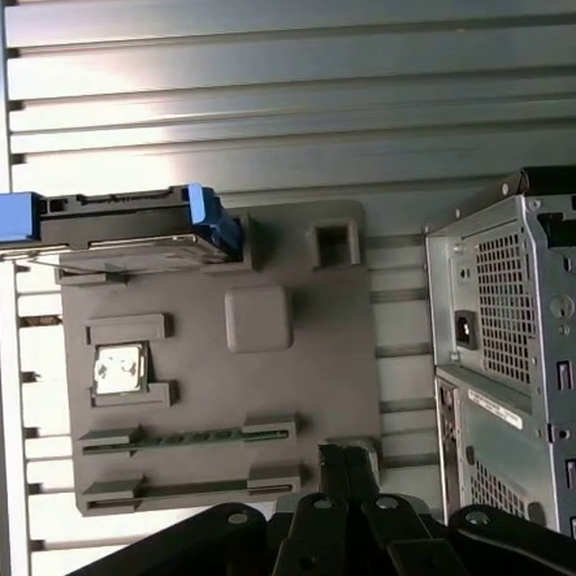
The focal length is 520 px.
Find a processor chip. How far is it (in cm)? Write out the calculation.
Position in the image: (120, 371)
Opposite edges: (94, 369), (146, 369)
Apparent size = 146 - 94 = 52 px
Physical size ~ 3.6 cm
Distance = focal length * physical size / apparent size = 520 * 3.6 / 52 = 36.0 cm
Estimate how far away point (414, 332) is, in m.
0.373
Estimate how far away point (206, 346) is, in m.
0.363
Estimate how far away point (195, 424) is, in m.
0.361
